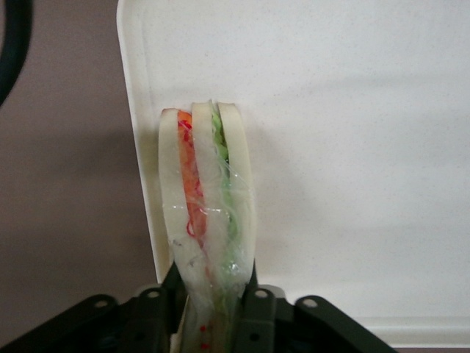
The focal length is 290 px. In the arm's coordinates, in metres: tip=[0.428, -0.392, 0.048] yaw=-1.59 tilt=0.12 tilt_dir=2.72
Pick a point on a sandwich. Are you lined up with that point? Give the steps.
Sandwich: pixel (206, 205)
Spot straight below the gripper: (215, 271)
Offset right in the picture ≈ -0.001 m
Offset up in the picture ≈ 0.045 m
Picture right, in the arm's axes = (cos(yaw), sin(yaw)) = (cos(-1.59), sin(-1.59)) = (-0.019, -1.000)
Picture up, in the arm's axes = (-sin(yaw), cos(yaw)) = (1.000, -0.019)
Move = offset right · picture right + offset up · picture up = -0.001 · (-0.019, -1.000) + 0.045 · (1.000, -0.019) = (0.045, 0.000) m
Goal = tip + move = (0.428, -0.392) + (0.045, 0.000) = (0.473, -0.392) m
Length of the move = √(0.045² + 0.000²) = 0.045 m
Lined up (within 0.02 m)? 0.045 ≥ 0.02, so no
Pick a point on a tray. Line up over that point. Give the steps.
Tray: pixel (353, 147)
Spot straight below the gripper: (215, 271)
Offset right in the picture ≈ 0.088 m
Offset up in the picture ≈ 0.064 m
Picture right, in the arm's axes = (cos(yaw), sin(yaw)) = (cos(-1.59), sin(-1.59)) = (-0.019, -1.000)
Picture up, in the arm's axes = (-sin(yaw), cos(yaw)) = (1.000, -0.019)
Move = offset right · picture right + offset up · picture up = 0.088 · (-0.019, -1.000) + 0.064 · (1.000, -0.019) = (0.062, -0.089) m
Goal = tip + move = (0.428, -0.392) + (0.062, -0.089) = (0.490, -0.481) m
Length of the move = √(0.062² + (-0.089)²) = 0.108 m
Already lined up (within 0.02 m)? 0.108 ≥ 0.02, so no
